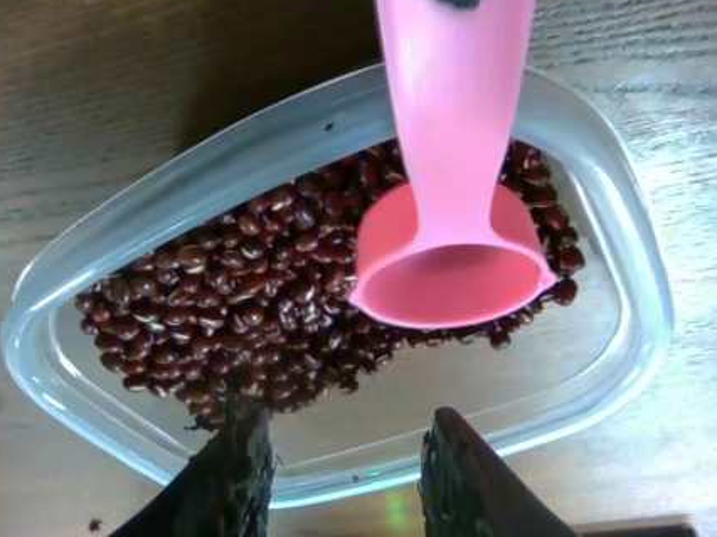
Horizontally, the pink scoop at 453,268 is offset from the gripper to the right.
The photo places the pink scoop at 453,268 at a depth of 145 millimetres.
